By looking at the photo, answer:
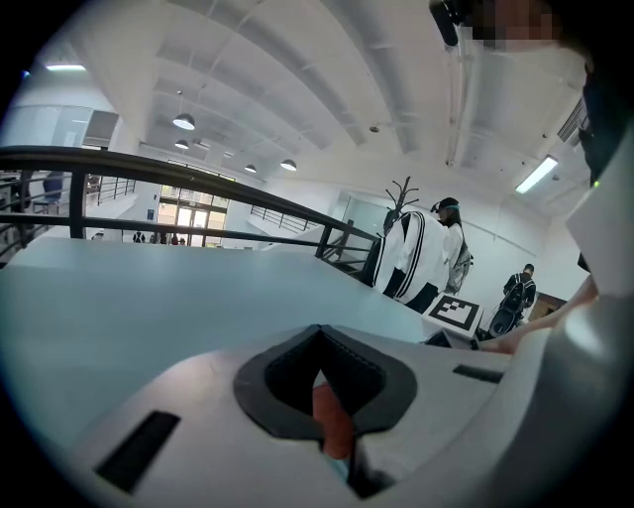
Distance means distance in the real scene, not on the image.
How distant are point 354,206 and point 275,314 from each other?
16.796 feet

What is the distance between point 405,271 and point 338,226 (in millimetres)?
768

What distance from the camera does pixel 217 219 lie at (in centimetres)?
579.5

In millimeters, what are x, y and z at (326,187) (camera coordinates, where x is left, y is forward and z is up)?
(-282, 4890, 2204)

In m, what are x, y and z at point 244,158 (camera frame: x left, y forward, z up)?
(3.232, 5.538, 4.067)

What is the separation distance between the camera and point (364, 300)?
53.9cm

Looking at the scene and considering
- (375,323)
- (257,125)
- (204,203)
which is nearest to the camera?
(375,323)

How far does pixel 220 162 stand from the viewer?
5.003 meters

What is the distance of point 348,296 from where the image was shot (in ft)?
1.729

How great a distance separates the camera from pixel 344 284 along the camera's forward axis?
0.634m

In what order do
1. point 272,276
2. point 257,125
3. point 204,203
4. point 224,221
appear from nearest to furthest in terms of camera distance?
point 272,276 < point 257,125 < point 204,203 < point 224,221

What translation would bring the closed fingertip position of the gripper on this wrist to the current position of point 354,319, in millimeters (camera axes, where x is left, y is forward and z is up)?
(-91, 274, -136)

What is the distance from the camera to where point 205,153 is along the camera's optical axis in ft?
14.269

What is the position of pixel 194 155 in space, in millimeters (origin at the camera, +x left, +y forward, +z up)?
(4706, 4141, 3662)

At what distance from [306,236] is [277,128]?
3.909 metres

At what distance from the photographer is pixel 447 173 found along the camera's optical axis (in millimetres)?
2864

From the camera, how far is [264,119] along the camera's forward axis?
3539mm

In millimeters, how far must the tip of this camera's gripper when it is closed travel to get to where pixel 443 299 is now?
189

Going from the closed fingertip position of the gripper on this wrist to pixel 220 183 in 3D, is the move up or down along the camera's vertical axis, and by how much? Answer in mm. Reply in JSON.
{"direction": "up", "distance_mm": 334}

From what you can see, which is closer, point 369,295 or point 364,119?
point 369,295

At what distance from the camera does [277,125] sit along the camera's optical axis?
12.489 feet

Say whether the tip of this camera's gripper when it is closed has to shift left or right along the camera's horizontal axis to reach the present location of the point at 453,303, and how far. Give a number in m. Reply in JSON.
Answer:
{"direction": "right", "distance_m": 0.183}

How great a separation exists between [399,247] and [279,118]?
16.540ft

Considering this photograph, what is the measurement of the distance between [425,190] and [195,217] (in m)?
8.128

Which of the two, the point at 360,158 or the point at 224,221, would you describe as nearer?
the point at 360,158

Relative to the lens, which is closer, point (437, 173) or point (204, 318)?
point (204, 318)

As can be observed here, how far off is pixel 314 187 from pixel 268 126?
8.486 feet
